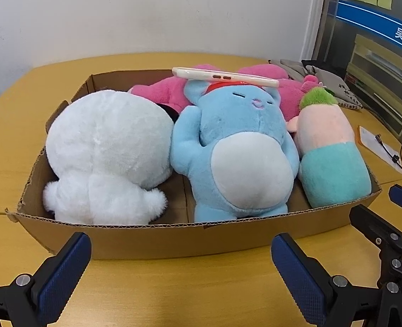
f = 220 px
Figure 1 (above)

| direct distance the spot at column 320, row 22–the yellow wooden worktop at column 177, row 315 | 1240 mm. |
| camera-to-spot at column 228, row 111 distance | 235 mm. |
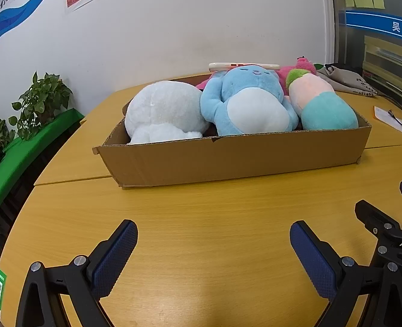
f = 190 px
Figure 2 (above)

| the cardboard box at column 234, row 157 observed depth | 243 mm. |
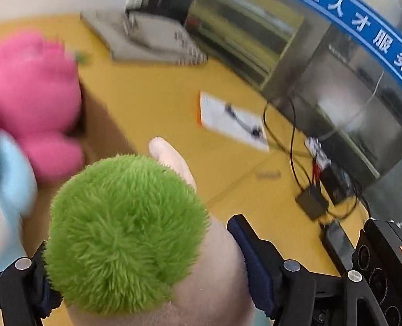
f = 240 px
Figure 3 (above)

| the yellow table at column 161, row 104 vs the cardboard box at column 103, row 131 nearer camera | The cardboard box. |
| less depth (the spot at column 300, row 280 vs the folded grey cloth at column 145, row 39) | The spot at column 300, row 280. |
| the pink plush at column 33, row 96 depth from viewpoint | 207 mm. |
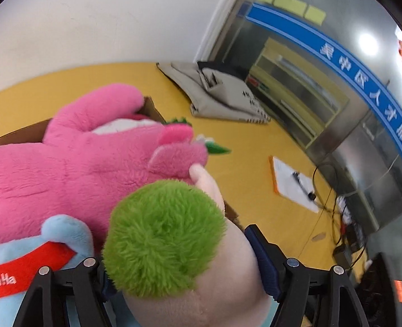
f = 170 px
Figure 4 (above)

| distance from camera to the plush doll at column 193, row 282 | 60 mm. |
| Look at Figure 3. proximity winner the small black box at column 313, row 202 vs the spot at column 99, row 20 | The small black box at column 313, row 202. |
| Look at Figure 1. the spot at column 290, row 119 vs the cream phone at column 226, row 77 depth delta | 55 mm. |
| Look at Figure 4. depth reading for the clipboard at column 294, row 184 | 390 mm. |
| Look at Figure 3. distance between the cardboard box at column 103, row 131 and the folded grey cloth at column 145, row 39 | 382 mm. |
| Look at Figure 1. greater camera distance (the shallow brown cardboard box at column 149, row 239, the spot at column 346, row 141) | The spot at column 346, row 141. |
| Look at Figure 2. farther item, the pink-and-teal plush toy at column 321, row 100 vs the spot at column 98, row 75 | The spot at column 98, row 75. |
